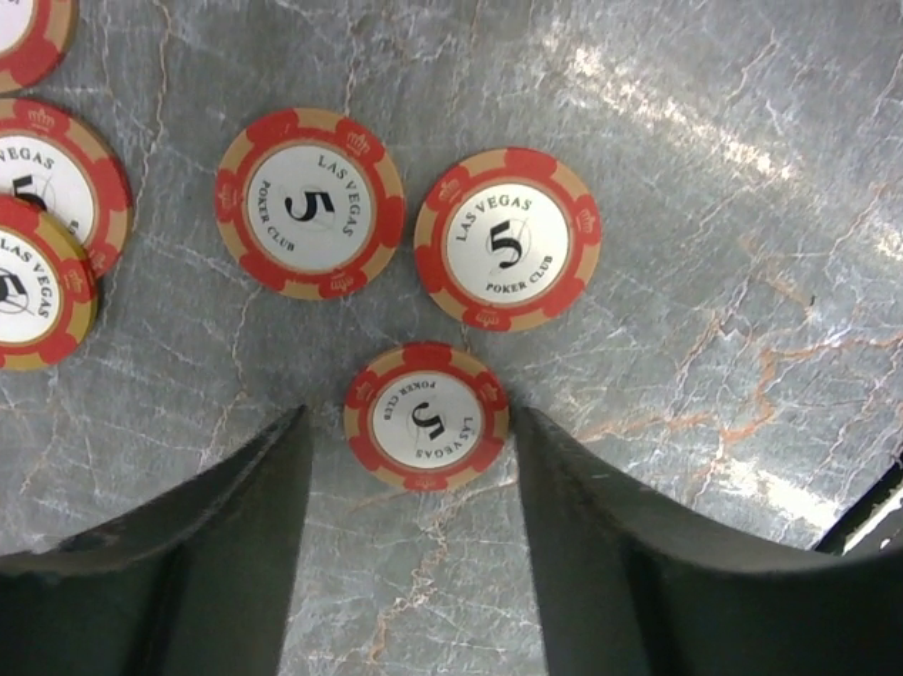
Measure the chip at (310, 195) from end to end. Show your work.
True span ≈ 3.9 cm
Edges: (310, 108), (310, 299)
Apparent span = 299 - 108 = 191 px
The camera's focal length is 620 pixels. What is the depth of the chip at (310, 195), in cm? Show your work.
Depth = focal length · true span / apparent span = 620 · 3.9 / 191 = 12.7 cm
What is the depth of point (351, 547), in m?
0.167
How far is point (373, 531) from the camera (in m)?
0.165
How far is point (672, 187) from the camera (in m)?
0.130
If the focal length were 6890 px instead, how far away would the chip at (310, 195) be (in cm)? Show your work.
Depth = focal length · true span / apparent span = 6890 · 3.9 / 191 = 140.7 cm
